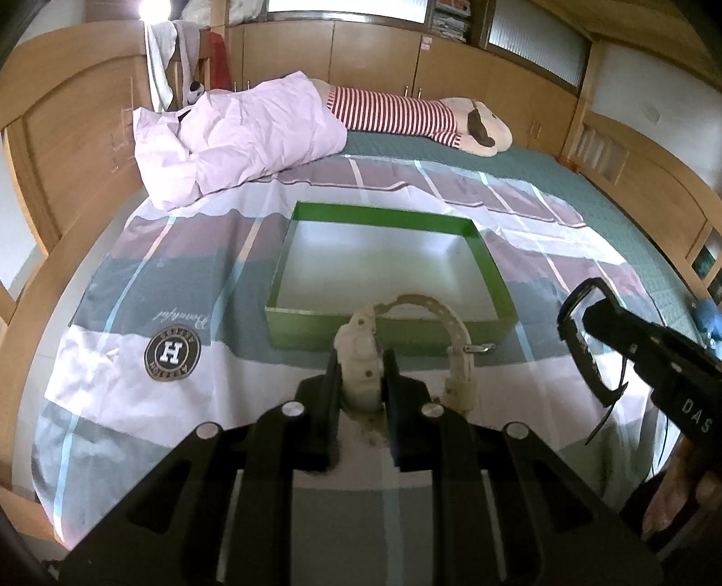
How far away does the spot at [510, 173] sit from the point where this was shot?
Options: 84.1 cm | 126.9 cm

84.1 cm

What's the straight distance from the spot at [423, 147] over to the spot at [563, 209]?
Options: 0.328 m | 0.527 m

0.527 m

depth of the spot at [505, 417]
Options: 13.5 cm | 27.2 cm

27.2 cm

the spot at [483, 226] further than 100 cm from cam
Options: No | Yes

No

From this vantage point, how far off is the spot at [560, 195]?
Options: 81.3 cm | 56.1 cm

81.3 cm

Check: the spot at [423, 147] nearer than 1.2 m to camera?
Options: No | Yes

Yes

